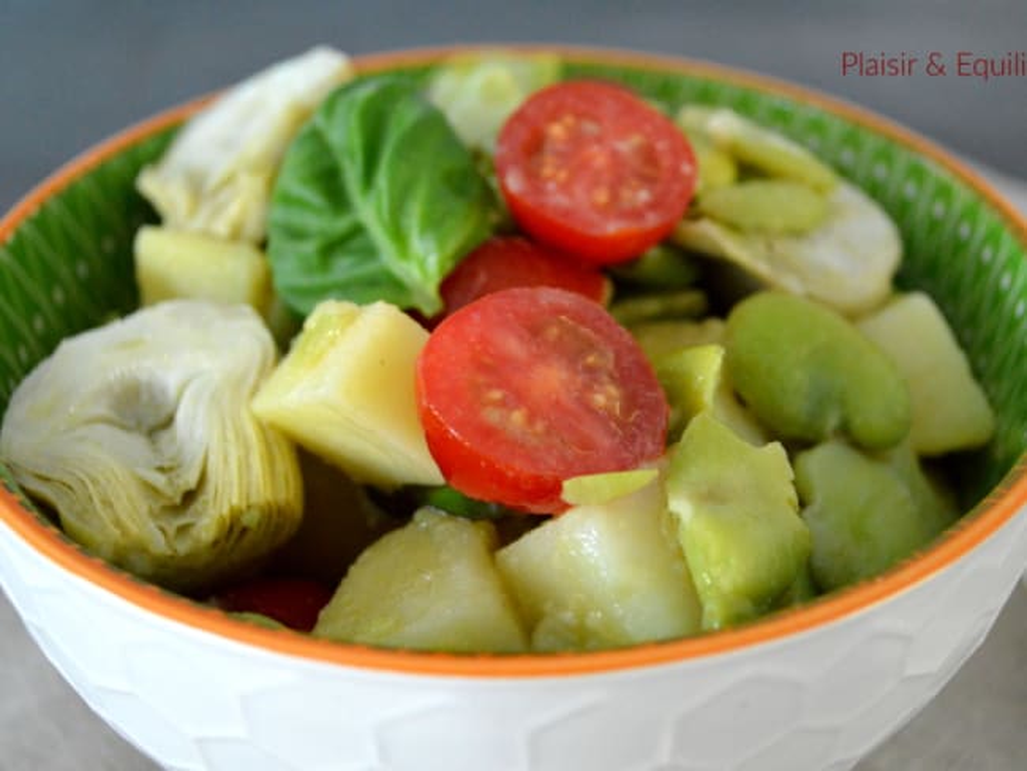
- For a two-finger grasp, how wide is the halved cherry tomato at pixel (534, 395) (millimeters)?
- 27 millimetres
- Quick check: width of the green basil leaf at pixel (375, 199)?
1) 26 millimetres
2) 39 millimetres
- 1
